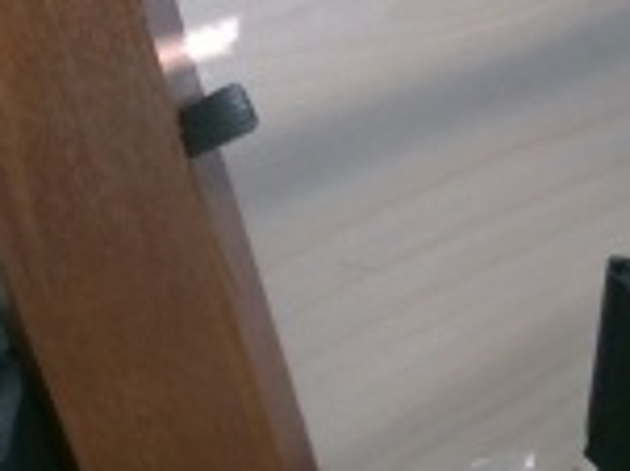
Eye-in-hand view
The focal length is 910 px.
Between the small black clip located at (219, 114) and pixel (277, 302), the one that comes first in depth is the small black clip located at (219, 114).
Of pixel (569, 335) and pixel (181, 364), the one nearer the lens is pixel (181, 364).
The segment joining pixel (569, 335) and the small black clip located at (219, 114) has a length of 0.161 meters.
